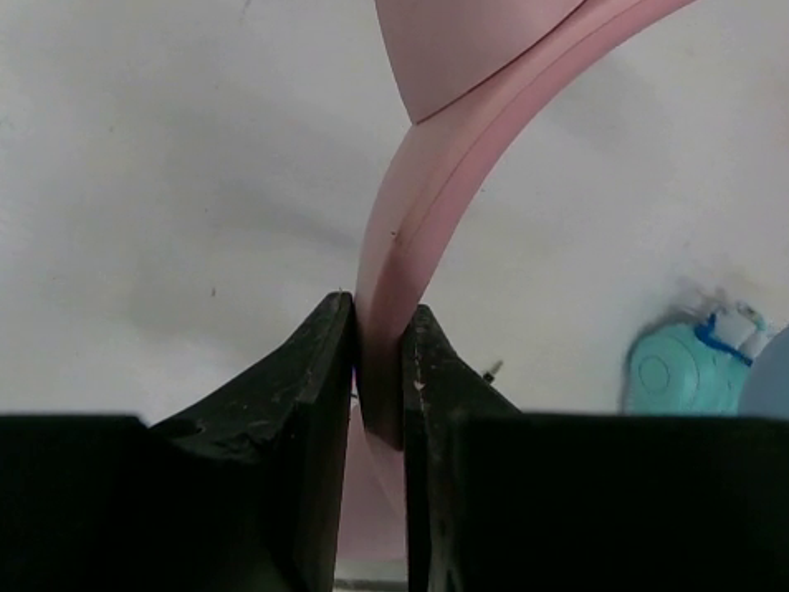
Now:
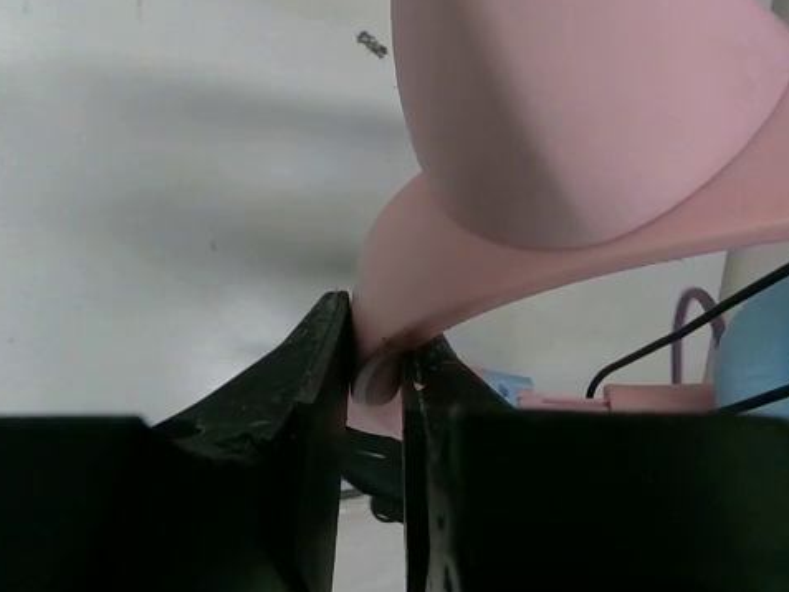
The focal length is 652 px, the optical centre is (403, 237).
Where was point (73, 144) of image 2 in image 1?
[102, 134]
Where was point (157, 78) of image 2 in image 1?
[231, 94]
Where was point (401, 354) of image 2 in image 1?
on the gripper
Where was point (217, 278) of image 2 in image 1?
[202, 328]
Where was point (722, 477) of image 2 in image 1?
on the gripper
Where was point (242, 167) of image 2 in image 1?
[281, 221]
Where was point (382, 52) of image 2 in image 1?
hidden
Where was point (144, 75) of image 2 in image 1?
[217, 85]
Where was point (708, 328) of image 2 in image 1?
hidden
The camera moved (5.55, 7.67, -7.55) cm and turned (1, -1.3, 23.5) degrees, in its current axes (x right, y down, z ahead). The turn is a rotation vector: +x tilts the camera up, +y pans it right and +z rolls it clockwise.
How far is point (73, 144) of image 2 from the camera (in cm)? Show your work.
Match in image 1: (102, 134)
Lens distortion: small
Without the rotation = (102, 134) rotated by (-1, 1.3, -23.5) degrees = (106, 270)
Parallax in y = 270 - 144 = 126 px
Pixels from centre = 270 - 237 = 33 px
Depth = (focal length * move down - pixels from centre * move ahead) / parallax = (652 * 7.67 - 33 * (-7.55)) / 126 = (5000.84 - (-249.15)) / 126 = 5249.99 / 126 = 41.7 cm
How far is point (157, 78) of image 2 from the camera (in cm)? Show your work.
Match in image 1: (231, 94)
Lens distortion: small
Without the rotation = (231, 94) rotated by (-1, 1.3, -23.5) degrees = (207, 183)
Parallax in y = 183 - 78 = 105 px
Pixels from centre = 183 - 237 = -54 px
Depth = (focal length * move down - pixels from centre * move ahead) / parallax = (652 * 7.67 - (-54) * (-7.55)) / 105 = (5000.84 - 407.7) / 105 = 4593.14 / 105 = 43.7 cm
